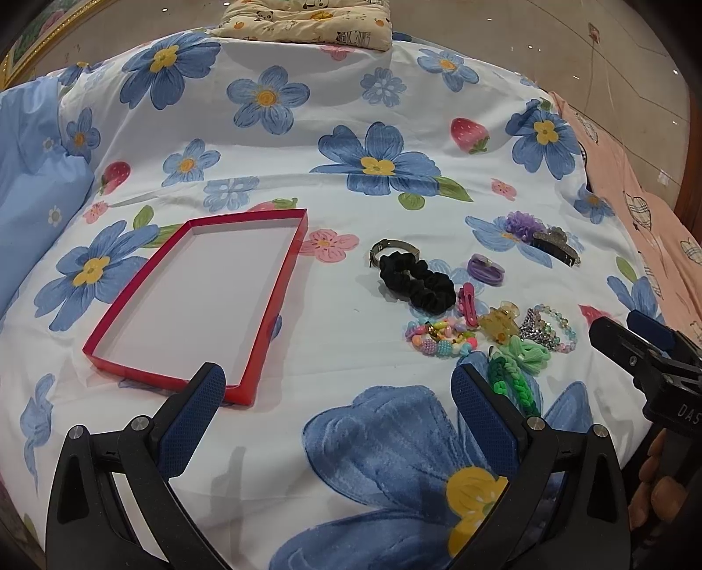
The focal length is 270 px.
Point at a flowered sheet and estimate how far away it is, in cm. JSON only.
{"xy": [354, 464], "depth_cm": 14.6}
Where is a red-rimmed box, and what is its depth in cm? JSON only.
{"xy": [213, 286], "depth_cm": 30.1}
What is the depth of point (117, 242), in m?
0.371
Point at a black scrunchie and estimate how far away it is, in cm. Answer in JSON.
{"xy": [430, 291], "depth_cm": 25.8}
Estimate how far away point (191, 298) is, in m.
0.285
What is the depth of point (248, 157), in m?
0.522
